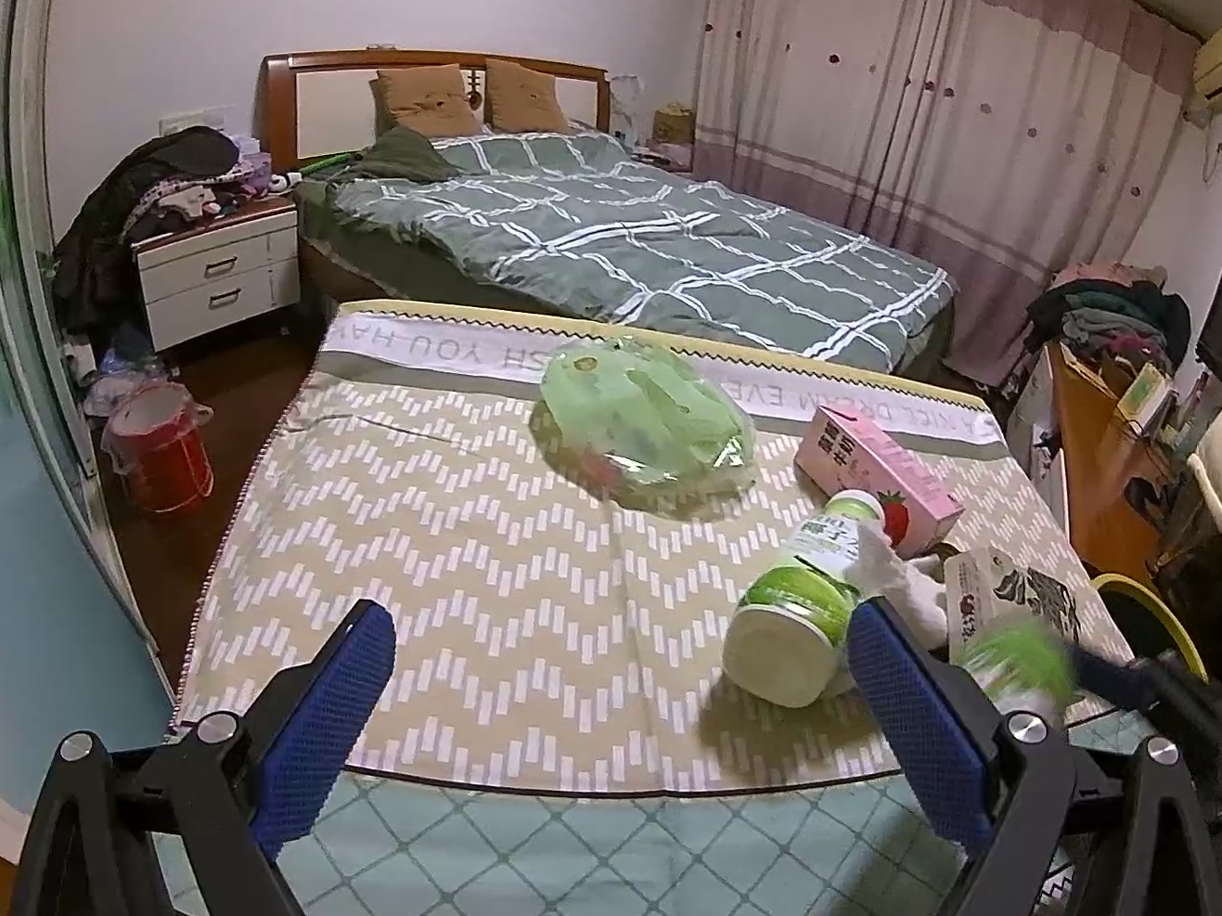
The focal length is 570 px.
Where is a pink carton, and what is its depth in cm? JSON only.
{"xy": [842, 455], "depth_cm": 36.8}
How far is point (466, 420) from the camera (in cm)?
37.9
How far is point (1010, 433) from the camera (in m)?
1.869
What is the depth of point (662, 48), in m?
2.929
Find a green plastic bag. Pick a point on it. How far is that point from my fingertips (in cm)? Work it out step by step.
Where the fingertips would meet: at (611, 601), depth: about 13.1 cm
Green plastic bag: at (642, 421), depth: about 35.5 cm
Forward = object depth - fingertip depth = 35.5 - 13.1 = 22.4 cm
Right of the fingertips: about 1.9 cm
Down from the fingertips: about -5.4 cm
Total distance = sqrt(forward^2 + right^2 + down^2) = sqrt(22.4^2 + 1.9^2 + (-5.4)^2) = 23.1 cm
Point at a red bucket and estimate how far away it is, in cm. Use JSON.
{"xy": [152, 438], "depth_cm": 97.5}
